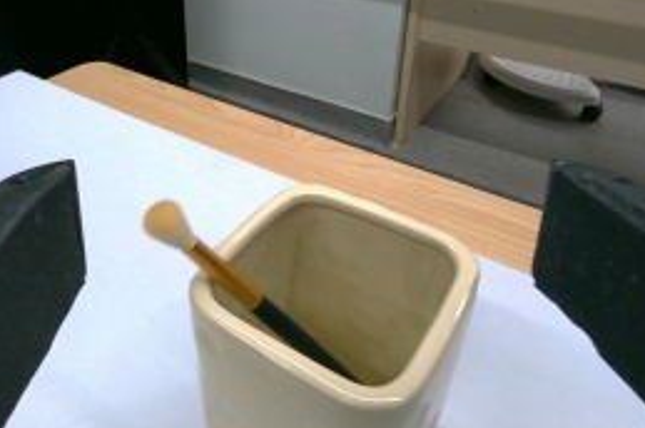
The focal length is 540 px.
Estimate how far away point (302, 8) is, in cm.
155.9
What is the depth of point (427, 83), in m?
1.630
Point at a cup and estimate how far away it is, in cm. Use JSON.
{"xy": [364, 272], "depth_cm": 22.7}
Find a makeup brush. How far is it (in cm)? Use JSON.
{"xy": [165, 225], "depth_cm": 16.6}
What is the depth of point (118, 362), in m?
0.277
